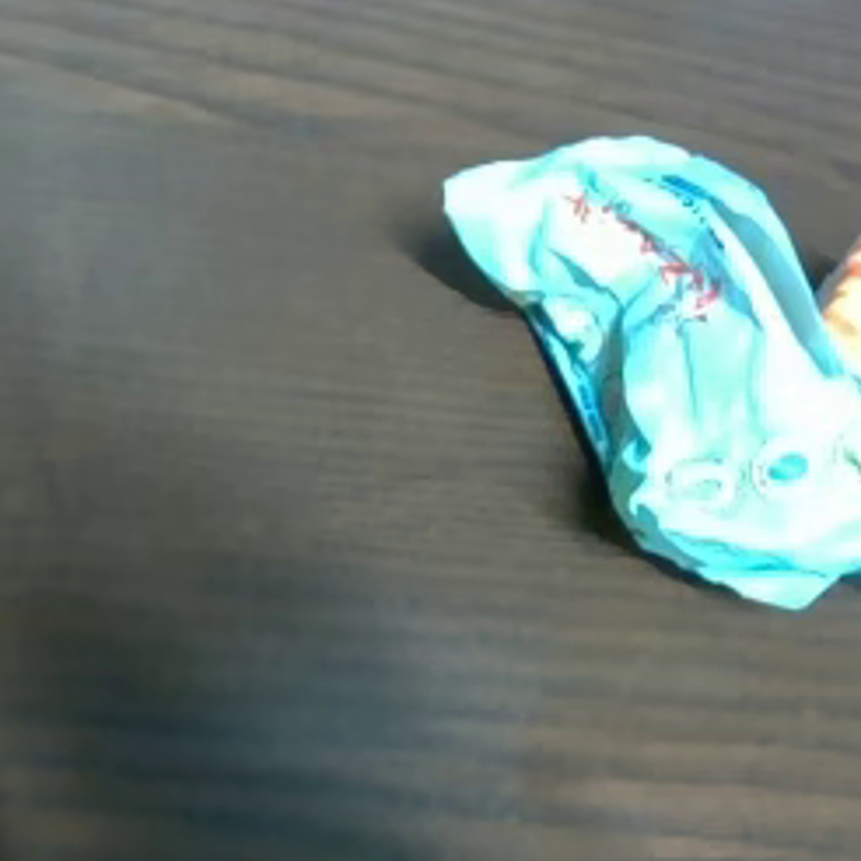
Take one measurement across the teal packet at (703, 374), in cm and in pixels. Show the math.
Physical span ≈ 10.3 cm
Endpoints: (571, 145), (826, 587)
Span in the image = √((826 − 571)² + (587 − 145)²) = 510 px
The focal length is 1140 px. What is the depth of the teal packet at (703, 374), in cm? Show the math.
Depth = focal length × physical span ÷ span in the image = 1140 × 10.3 ÷ 510 = 23.0 cm
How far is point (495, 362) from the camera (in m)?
0.25
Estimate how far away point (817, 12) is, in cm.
34.4
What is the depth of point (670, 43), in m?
0.32
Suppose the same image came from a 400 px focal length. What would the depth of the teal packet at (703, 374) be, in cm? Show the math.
Depth = focal length × physical span ÷ span in the image = 400 × 10.3 ÷ 510 = 8.1 cm
